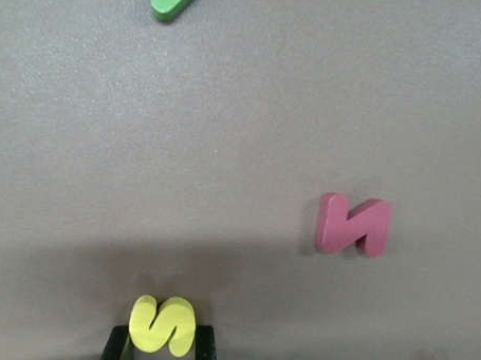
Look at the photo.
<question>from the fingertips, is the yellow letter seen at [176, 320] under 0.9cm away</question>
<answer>Nope</answer>
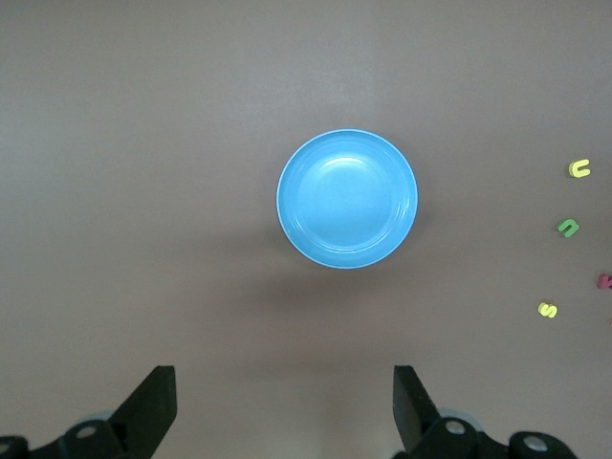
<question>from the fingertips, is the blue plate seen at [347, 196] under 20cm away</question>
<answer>Nope</answer>
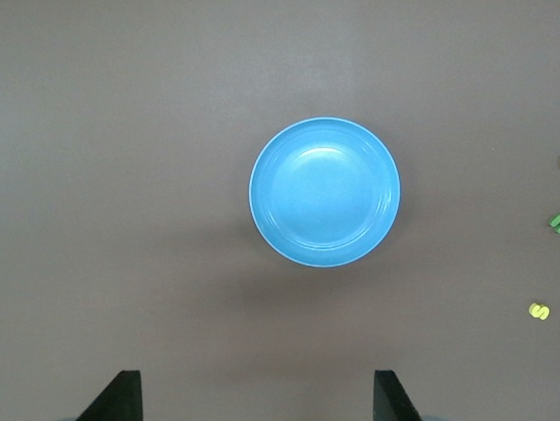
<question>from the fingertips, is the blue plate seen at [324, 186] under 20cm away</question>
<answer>Nope</answer>
